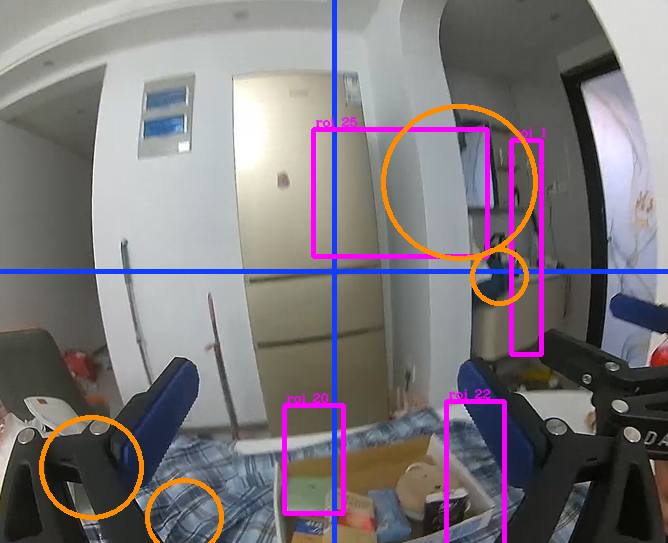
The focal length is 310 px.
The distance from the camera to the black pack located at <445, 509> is 24.8 centimeters.
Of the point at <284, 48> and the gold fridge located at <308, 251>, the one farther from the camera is the point at <284, 48>.
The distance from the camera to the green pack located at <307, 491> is 33.5 centimeters.
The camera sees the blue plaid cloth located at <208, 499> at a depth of 31.4 centimeters.
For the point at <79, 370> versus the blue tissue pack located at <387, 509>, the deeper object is the point at <79, 370>.
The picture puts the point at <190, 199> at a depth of 149.8 centimeters.
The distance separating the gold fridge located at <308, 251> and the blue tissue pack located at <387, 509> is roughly 94.2 centimeters.
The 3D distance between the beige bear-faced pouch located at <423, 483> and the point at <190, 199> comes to 160.5 centimeters.
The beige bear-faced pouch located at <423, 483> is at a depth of 31.5 centimeters.
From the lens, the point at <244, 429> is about 159.5 centimeters away.
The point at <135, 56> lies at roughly 131.4 centimeters from the camera.
